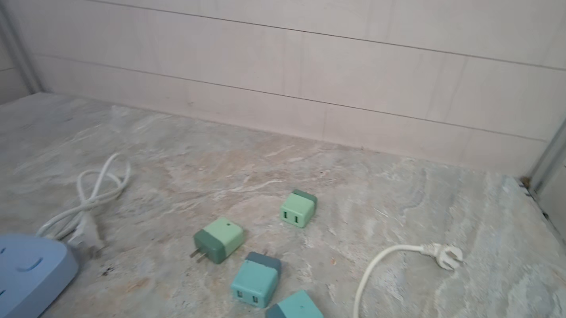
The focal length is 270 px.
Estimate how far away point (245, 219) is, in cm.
38.6
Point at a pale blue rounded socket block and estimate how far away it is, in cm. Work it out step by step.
Pixel: (253, 286)
Opposite edges: (236, 276), (273, 290)
Span in pixels = sqrt((273 - 236)^2 + (290 - 276)^2) = 40 px
Physical span ≈ 4.3 cm
Depth = focal length * physical span / span in pixels = 270 * 4.3 / 40 = 29.0 cm
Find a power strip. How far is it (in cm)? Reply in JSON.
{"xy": [15, 271], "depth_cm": 25.7}
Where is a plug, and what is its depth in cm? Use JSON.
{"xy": [293, 317], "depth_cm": 25.6}
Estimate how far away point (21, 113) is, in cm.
56.3
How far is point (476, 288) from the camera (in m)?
0.33
